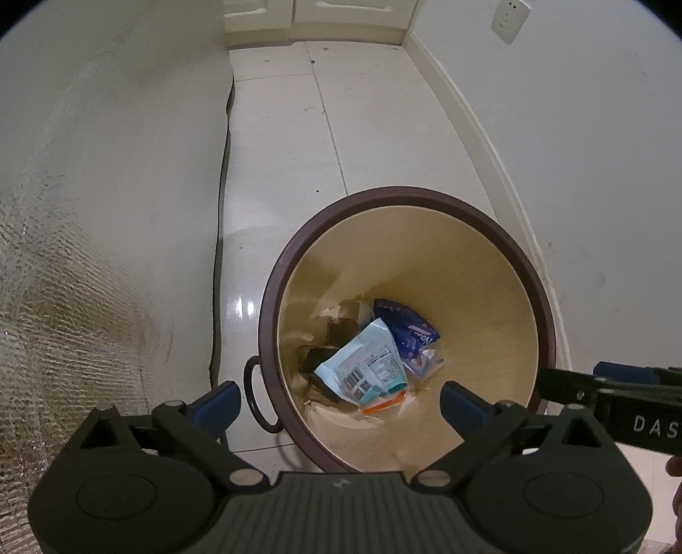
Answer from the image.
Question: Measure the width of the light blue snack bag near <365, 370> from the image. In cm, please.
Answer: 9.5 centimetres

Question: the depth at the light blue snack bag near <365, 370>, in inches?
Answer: 15.3 inches

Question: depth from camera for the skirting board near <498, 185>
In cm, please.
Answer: 55.7 centimetres

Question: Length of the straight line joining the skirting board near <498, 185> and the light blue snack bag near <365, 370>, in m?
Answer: 0.464 metres

